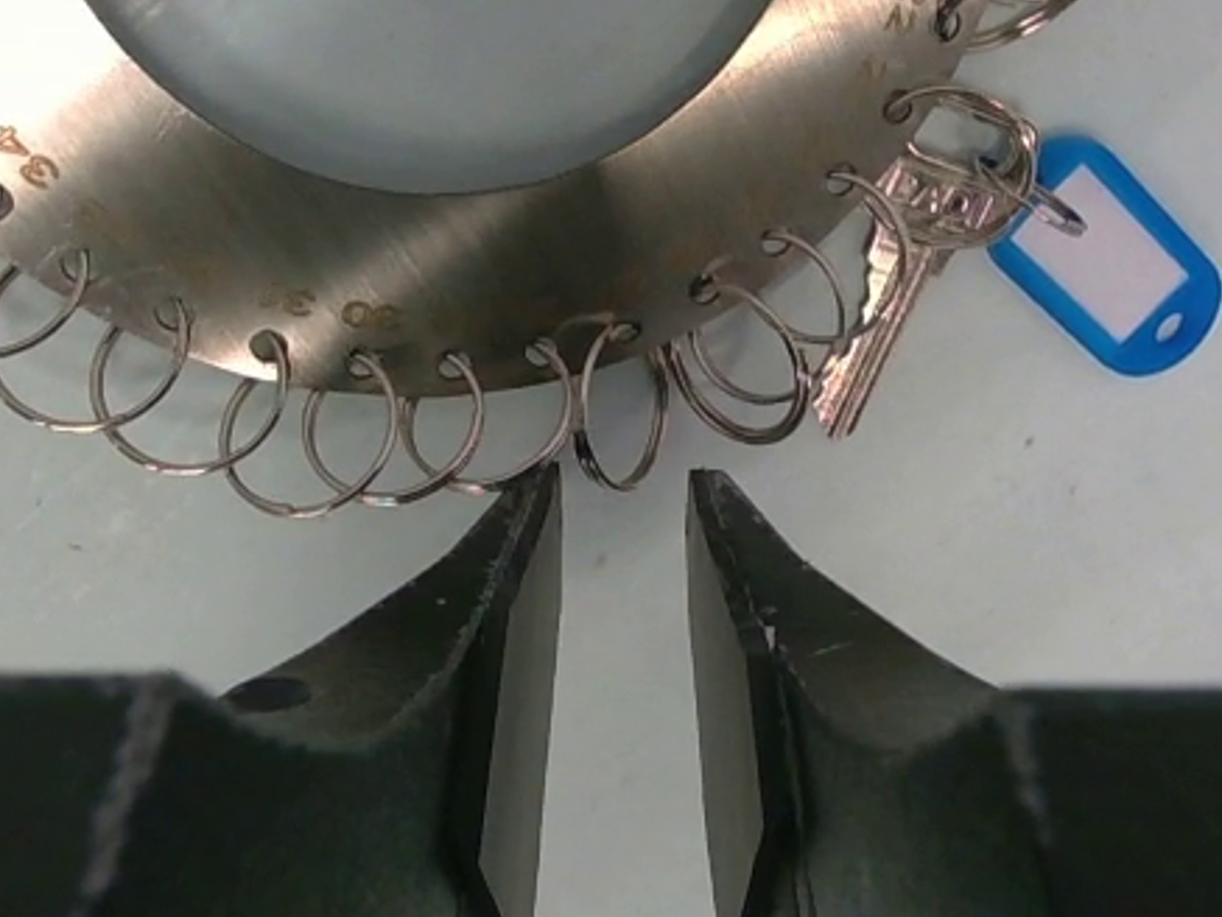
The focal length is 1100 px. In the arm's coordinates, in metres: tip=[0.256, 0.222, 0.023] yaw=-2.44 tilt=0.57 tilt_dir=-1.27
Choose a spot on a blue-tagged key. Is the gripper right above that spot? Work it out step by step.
Blue-tagged key: at (1131, 286)
Spot straight below the gripper: (601, 450)
Offset right in the image ≈ 0.084 m
Offset up in the image ≈ 0.019 m
Image right, in the arm's axes = (cos(yaw), sin(yaw)) = (cos(-2.44), sin(-2.44)) = (-0.764, -0.645)
Image up, in the arm's axes = (-sin(yaw), cos(yaw)) = (0.645, -0.764)
Move = offset right × image right + offset up × image up = 0.084 × (-0.764, -0.645) + 0.019 × (0.645, -0.764) = (-0.052, -0.069) m
Goal = tip + move = (0.256, 0.222) + (-0.052, -0.069) = (0.204, 0.153) m
Length of the move = √((-0.052)² + (-0.069)²) = 0.086 m
Lined up (within 0.02 m)? 0.086 ≥ 0.02, so no
